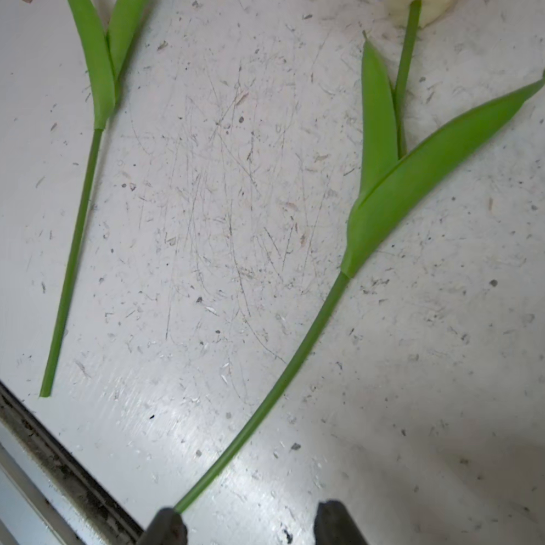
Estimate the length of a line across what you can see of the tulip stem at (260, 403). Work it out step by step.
Actual size ≈ 13.5 cm
Endpoints: (188, 507), (349, 279)
Size in pixels = sqrt((349 - 188)^2 + (507 - 279)^2) = 279 px
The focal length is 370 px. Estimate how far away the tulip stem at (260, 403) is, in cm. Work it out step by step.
Depth = focal length * actual size / size in pixels = 370 * 13.5 / 279 = 17.9 cm
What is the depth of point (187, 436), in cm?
19.6
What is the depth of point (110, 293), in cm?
22.7
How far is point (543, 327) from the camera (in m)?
0.153
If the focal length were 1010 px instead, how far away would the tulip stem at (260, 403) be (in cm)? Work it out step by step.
Depth = focal length * actual size / size in pixels = 1010 * 13.5 / 279 = 48.9 cm
